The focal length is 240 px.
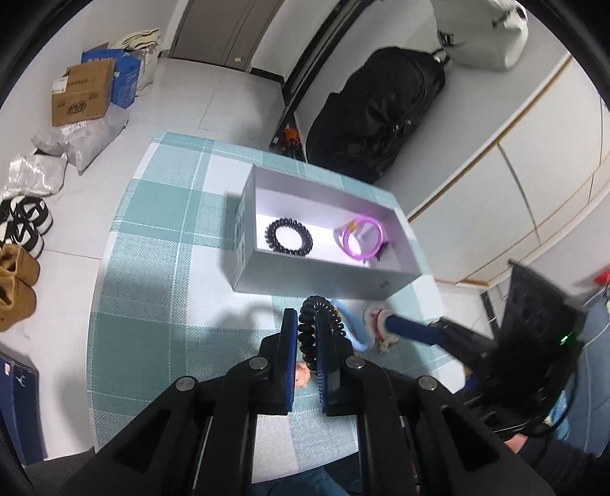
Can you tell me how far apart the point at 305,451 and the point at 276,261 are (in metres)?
0.152

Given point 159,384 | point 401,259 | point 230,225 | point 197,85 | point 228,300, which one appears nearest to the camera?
point 159,384

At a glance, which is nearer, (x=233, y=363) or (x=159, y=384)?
(x=159, y=384)

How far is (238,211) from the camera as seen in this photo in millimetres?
225

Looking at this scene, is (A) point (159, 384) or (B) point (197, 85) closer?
(A) point (159, 384)

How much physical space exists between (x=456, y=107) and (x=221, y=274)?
1.923 feet

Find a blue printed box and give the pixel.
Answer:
[128, 78]

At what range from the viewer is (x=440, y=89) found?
1.256ft

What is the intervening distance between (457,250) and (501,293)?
1190mm

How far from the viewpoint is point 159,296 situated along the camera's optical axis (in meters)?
0.157

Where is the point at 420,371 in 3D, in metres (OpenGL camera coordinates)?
(0.141, -0.135, -0.237)

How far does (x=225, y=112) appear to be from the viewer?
113.3 cm

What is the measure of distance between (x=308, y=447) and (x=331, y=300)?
0.144m

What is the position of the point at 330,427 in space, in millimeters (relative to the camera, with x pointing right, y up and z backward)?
(22, -140, -160)

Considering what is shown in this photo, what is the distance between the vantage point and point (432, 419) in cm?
4.7

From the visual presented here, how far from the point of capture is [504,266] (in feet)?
3.566

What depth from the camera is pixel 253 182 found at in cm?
18.2

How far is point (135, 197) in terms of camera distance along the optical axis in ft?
0.601
